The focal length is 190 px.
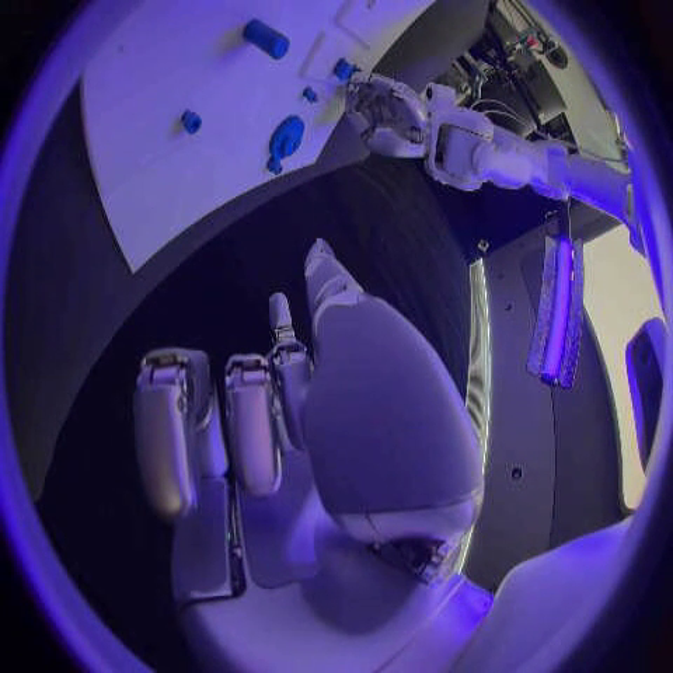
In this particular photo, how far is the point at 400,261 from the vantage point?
46.16 inches

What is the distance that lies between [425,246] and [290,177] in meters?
1.462

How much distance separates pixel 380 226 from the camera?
3.776 feet

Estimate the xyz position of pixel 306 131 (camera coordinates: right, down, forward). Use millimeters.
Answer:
(-40, -268, 239)

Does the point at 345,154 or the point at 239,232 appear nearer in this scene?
the point at 239,232

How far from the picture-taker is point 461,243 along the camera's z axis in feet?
6.826

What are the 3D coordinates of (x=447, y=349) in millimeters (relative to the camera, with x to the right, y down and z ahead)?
(891, 85, 1280)

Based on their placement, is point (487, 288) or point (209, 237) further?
point (487, 288)

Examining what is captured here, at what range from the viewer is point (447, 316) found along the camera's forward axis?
4.553 feet

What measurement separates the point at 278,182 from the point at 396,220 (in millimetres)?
1215

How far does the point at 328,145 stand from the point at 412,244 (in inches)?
46.94

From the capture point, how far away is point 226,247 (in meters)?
0.296

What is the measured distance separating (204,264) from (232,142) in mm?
172

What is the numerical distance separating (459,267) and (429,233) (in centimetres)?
62.2

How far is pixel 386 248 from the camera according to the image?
112.2 cm

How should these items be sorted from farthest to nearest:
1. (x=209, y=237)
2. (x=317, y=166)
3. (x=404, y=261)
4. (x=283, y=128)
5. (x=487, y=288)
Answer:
(x=487, y=288), (x=404, y=261), (x=317, y=166), (x=209, y=237), (x=283, y=128)

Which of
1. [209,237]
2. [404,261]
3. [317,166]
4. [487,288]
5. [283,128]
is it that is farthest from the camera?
[487,288]

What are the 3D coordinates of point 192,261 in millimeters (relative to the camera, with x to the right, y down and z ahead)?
(-224, -97, 249)

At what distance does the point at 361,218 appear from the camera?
106.1cm

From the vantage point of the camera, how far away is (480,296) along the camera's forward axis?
176.2 centimetres

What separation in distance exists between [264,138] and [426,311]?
1.274 meters

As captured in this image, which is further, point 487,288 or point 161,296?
point 487,288

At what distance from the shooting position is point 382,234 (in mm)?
1135
